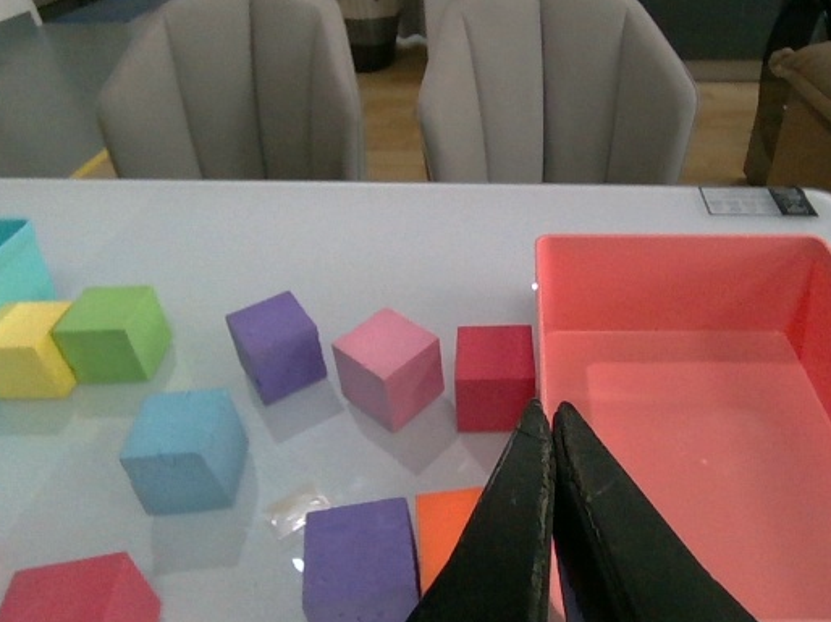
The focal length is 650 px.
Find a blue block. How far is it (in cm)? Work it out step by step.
Pixel: (183, 451)
Opposite edges: (120, 458), (245, 447)
Apparent size = √((245 − 120)² + (458 − 447)²) = 125 px
Real size ≈ 8.8 cm
Depth = focal length × real size ÷ apparent size = 650 × 8.8 ÷ 125 = 45.8 cm
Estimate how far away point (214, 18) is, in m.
1.095
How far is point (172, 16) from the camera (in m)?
1.097
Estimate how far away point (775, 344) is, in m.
0.581
